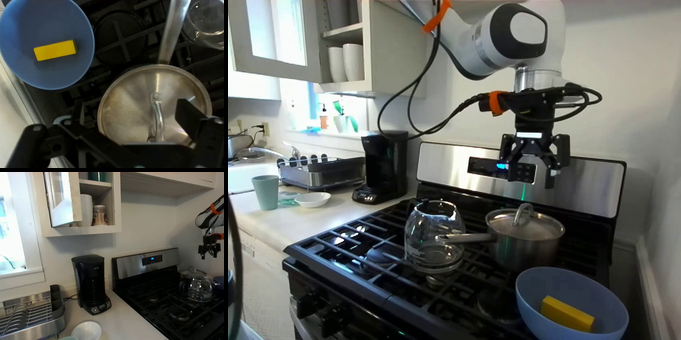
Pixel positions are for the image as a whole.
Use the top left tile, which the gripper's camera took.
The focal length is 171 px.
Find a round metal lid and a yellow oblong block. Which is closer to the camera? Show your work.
Round metal lid: pixel (138, 103), depth ≈ 30.4 cm
Yellow oblong block: pixel (55, 50), depth ≈ 33.8 cm
Comparison: 30.4 < 33.8
Answer: round metal lid
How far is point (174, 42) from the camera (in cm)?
26.4
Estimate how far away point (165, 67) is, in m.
0.270
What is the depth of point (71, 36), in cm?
34.7
